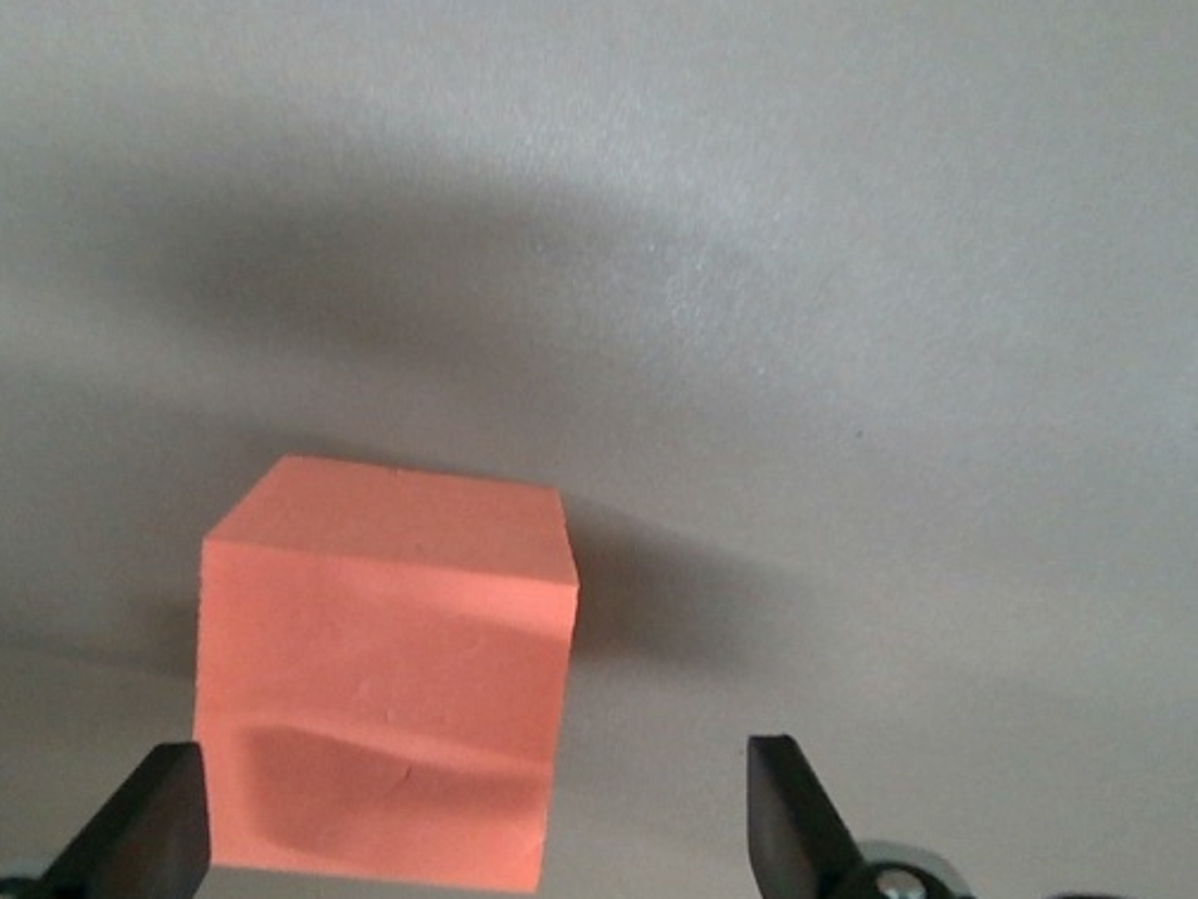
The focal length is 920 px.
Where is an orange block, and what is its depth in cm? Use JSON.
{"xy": [383, 643], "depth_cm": 15.2}
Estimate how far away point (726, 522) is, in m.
0.21
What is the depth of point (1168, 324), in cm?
20.6
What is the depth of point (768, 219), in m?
0.20
